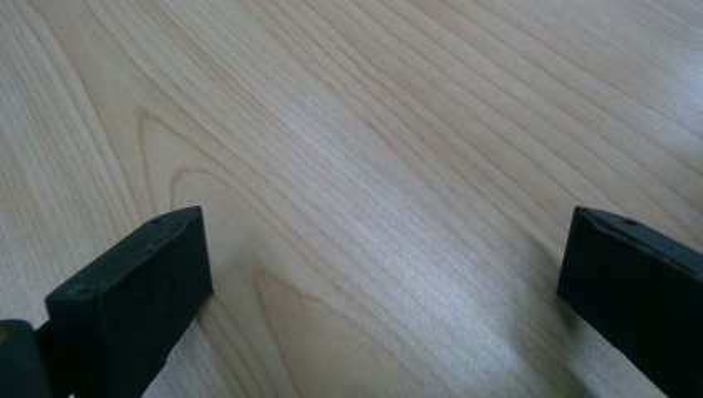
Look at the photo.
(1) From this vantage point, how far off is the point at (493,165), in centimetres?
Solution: around 11.3 cm
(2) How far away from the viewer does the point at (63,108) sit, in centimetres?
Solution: around 12.4 cm
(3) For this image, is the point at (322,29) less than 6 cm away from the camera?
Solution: no
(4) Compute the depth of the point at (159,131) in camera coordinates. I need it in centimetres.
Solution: around 11.9 cm
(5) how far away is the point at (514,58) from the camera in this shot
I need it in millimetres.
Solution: around 134 mm
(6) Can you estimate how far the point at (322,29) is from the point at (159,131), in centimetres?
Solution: around 7.2 cm
